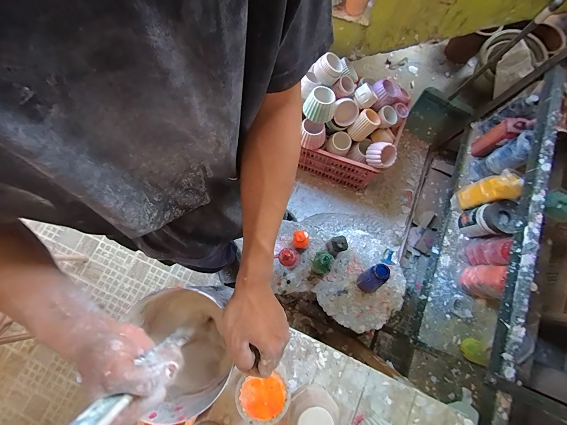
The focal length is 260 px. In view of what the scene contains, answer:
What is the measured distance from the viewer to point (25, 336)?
1.171m

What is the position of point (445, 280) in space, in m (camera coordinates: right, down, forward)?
(0.604, 0.256, 0.983)

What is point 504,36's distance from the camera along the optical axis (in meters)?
1.270

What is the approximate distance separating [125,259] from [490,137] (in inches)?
66.89

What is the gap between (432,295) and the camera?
98.1 cm

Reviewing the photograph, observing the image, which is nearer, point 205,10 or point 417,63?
point 205,10

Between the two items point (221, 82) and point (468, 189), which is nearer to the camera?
point (221, 82)

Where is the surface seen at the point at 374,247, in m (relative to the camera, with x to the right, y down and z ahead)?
(0.332, 0.129, 0.966)

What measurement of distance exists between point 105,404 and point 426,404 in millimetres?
574

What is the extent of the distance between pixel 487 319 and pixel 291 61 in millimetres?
1141

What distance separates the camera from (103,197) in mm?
241

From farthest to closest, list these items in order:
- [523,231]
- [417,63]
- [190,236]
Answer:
[417,63], [523,231], [190,236]

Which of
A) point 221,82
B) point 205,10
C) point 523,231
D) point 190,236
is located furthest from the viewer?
point 523,231

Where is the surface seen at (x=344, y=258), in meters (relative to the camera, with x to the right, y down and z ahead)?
(0.221, 0.166, 0.954)

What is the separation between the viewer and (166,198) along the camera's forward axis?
0.329 meters

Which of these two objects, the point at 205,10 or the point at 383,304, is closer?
the point at 205,10

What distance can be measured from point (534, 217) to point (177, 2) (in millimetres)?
926

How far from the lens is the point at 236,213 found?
1.495ft

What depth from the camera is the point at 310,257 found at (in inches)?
37.93

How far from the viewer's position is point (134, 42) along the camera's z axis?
16.8 centimetres

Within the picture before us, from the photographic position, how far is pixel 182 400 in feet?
1.171

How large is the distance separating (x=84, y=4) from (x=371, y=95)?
1035mm

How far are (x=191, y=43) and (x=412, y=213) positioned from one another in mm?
1370
